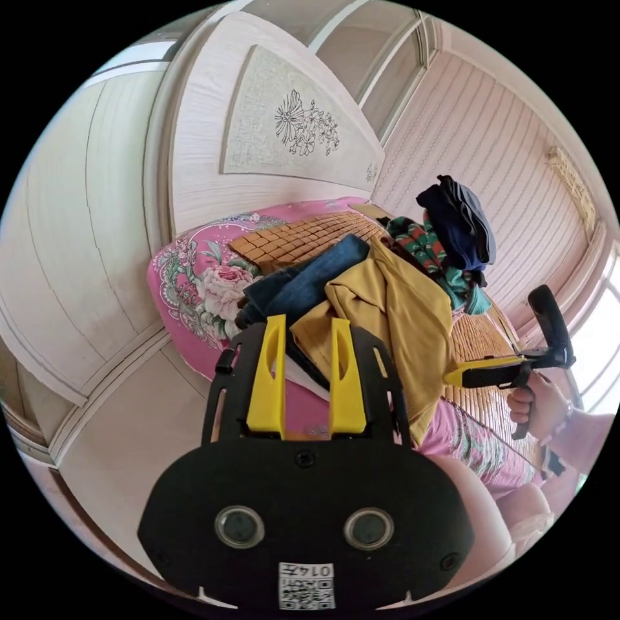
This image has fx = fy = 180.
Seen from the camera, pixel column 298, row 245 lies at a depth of 0.404 m.
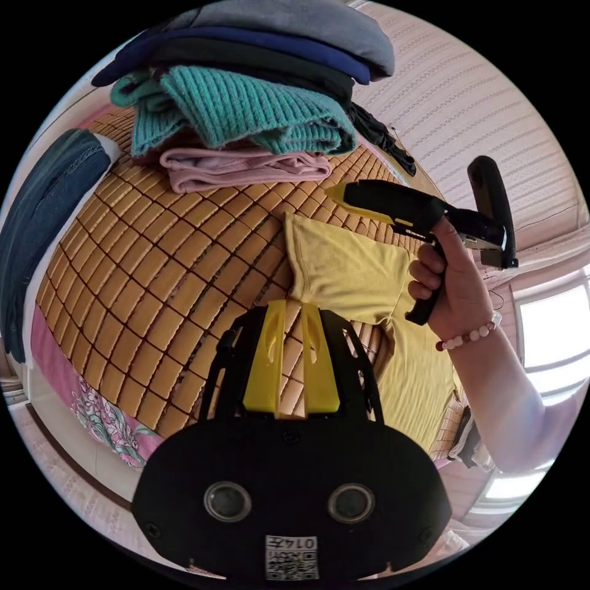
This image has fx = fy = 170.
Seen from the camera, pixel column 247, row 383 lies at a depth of 0.067 m.
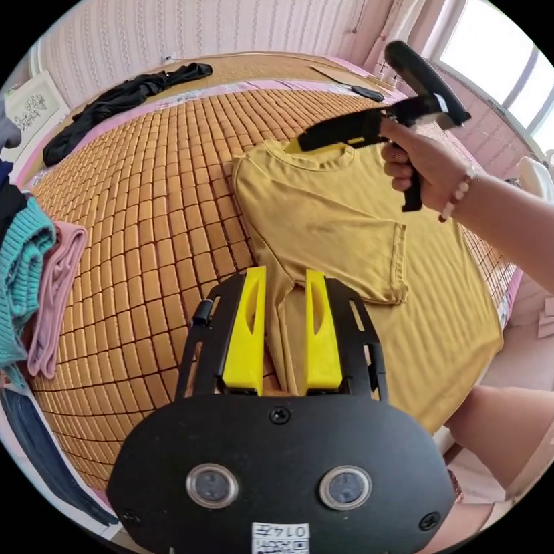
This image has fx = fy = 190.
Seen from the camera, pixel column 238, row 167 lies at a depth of 0.278 m.
